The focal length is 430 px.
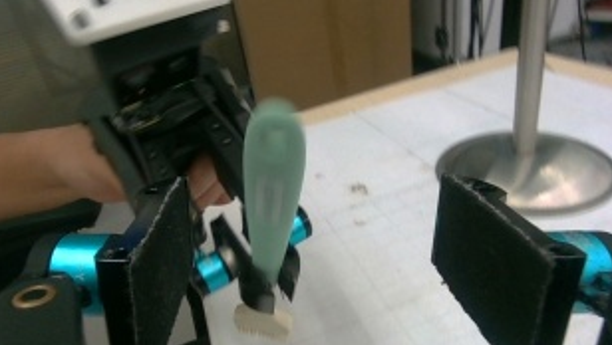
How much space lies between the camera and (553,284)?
0.071 meters

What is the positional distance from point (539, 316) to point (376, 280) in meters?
0.257

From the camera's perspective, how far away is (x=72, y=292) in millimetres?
61

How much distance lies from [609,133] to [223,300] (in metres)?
0.406

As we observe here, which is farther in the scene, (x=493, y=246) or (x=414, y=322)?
(x=414, y=322)

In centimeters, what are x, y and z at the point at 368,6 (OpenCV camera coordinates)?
(26.8, -72.4, 194.1)

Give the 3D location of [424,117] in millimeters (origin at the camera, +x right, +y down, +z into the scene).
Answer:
(145, -67, 552)

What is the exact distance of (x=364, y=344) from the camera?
27.6 cm

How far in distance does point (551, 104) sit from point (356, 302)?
37.5cm

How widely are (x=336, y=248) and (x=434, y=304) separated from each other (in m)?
0.093

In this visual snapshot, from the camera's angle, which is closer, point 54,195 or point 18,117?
point 54,195

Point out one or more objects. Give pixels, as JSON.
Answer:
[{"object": "stick", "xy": [273, 191]}]

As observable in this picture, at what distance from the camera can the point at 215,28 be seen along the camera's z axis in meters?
0.177

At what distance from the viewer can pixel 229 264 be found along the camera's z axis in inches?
6.47

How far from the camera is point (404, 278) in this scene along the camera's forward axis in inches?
12.60

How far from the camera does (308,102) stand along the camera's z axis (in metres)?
2.024

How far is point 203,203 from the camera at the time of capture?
9.61 inches

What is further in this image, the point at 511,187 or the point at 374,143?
the point at 374,143
